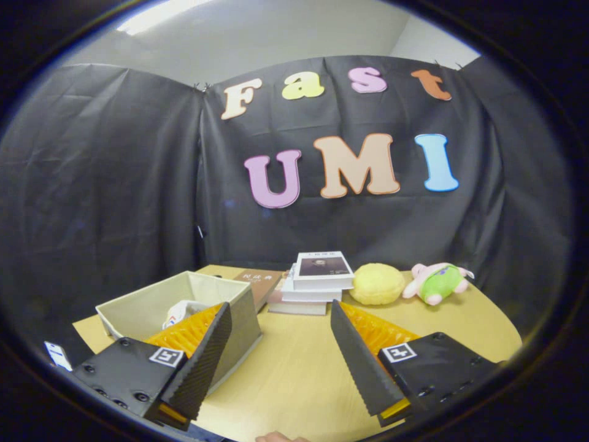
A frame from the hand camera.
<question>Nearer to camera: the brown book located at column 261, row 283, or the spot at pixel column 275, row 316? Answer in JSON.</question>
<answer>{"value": "spot at pixel column 275, row 316"}</answer>
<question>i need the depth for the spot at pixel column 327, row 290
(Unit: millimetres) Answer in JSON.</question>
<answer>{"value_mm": 497}</answer>
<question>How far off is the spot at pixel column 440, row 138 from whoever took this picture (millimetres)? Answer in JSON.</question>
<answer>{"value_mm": 682}</answer>
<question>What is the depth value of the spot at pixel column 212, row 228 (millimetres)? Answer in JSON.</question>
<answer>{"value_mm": 1071}</answer>
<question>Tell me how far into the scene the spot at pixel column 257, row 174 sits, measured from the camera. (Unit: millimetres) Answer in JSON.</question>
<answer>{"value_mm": 1008}</answer>
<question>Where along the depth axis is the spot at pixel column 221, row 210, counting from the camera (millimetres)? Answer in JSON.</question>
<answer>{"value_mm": 1080}</answer>
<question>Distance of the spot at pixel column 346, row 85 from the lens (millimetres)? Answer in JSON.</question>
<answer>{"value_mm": 812}</answer>
